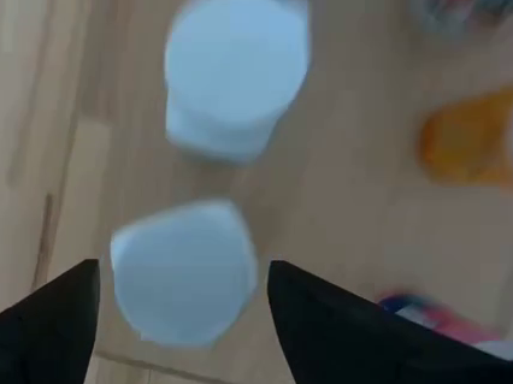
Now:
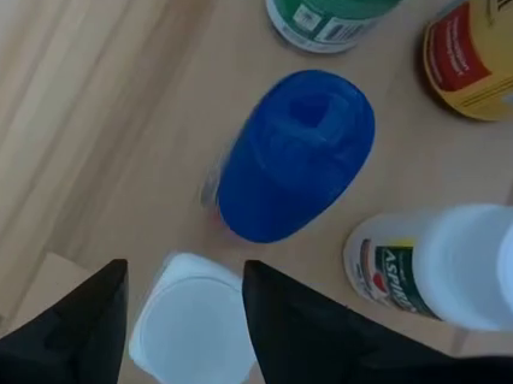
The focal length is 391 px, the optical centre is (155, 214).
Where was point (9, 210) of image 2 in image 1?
[27, 86]
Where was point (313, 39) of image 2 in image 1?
out of view
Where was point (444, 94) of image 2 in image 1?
out of view
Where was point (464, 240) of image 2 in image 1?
out of view
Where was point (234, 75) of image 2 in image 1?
out of view
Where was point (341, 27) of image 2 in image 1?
out of view
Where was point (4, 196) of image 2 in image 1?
[19, 74]
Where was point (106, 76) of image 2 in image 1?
out of view
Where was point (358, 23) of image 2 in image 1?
out of view
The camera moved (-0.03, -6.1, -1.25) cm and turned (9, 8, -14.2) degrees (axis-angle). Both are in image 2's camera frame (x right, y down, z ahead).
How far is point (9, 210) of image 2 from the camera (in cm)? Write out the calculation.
In image 1: (27, 86)
Lens distortion: small
Corrected for the turn = (27, 86) rotated by (-9, -8, 14.2) degrees = (0, 112)
Shift in y = 112 - 210 = -98 px
Pixels from centre = 112 - 214 = -102 px
Depth = (focal length * move down - pixels from centre * move ahead) / shift = (391 * (-6.1) - (-102) * (-1.25)) / (-98) = (-2385.1 - 127.5) / (-98) = -2512.6 / (-98) = 25.6 cm
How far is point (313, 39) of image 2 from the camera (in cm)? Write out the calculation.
In image 1: out of view, so can't triangulate
Depth: about 20.3 cm
